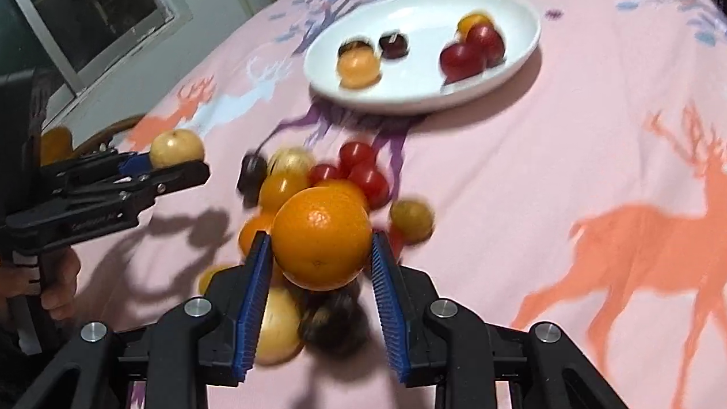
Query: From the camera's point of view, which is nearer: the white plate at (430, 23) or the small orange at (321, 231)?
Result: the small orange
Query: Tell me the width of the small orange at (321, 231) in the real world. No need to be exact.
Result: 32 millimetres
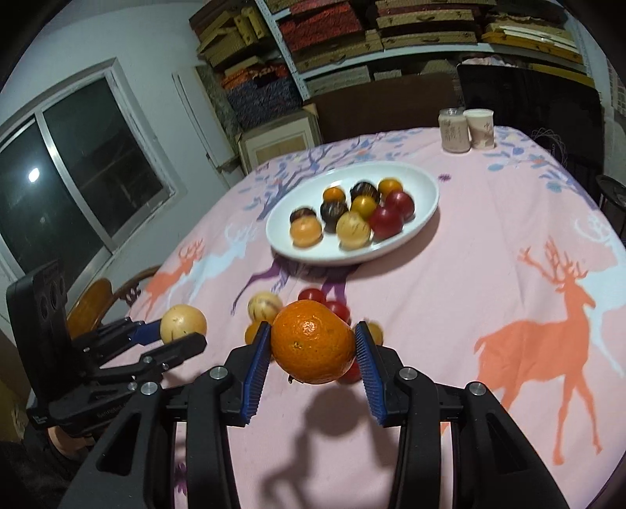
Query: From the camera's point of view, which is nearer: the paper cup at (479, 119) or the big orange at (313, 347)?
Result: the big orange
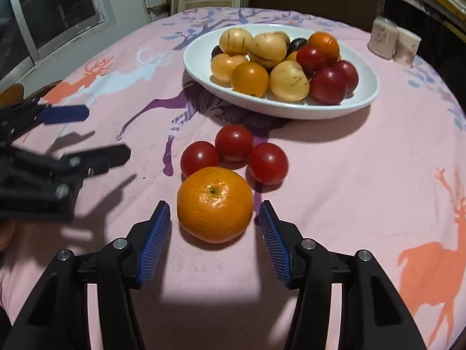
Query: From the camera's point of view, which is nearer: the red fruit at (328, 89) or the big orange at (214, 197)?
Result: the big orange
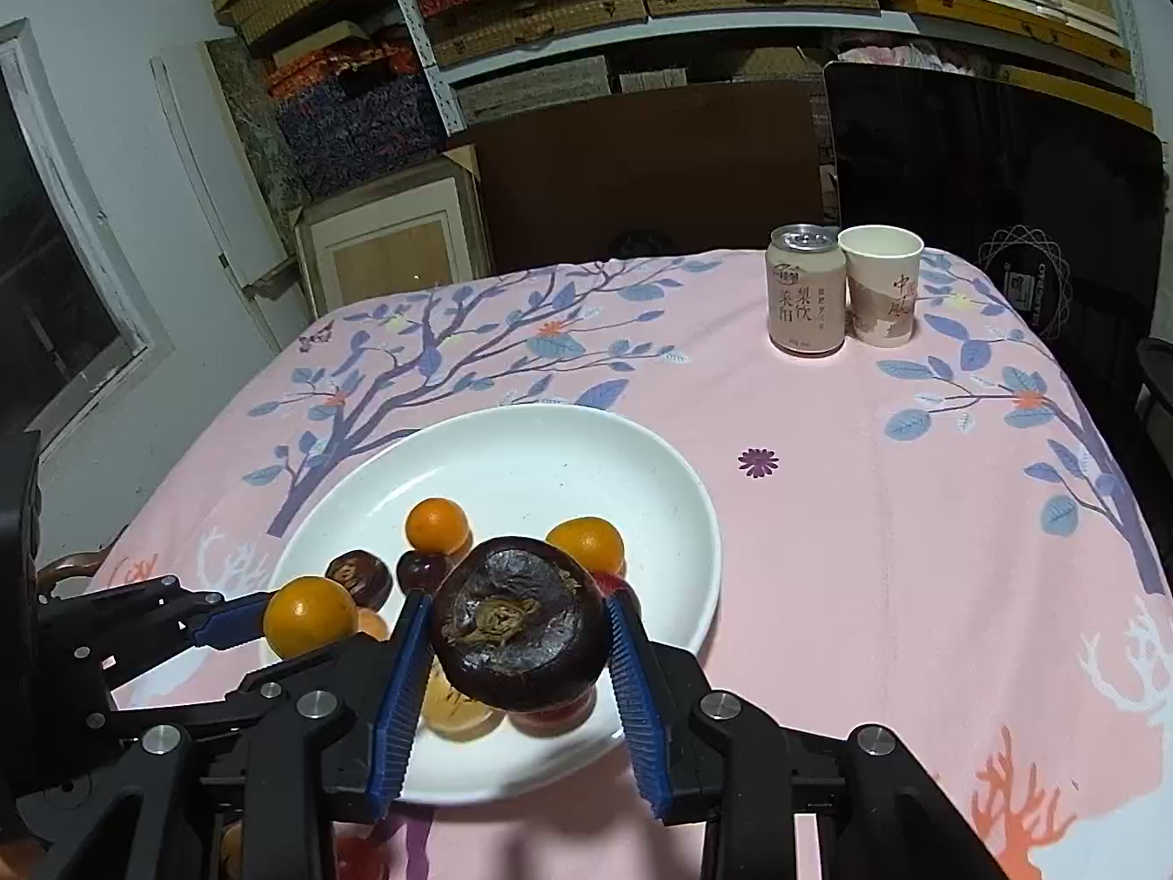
Query: From the camera's point of view, which is nearer: the shrivelled dark brown fruit at (519, 631) or the paper cup at (873, 285)?
Result: the shrivelled dark brown fruit
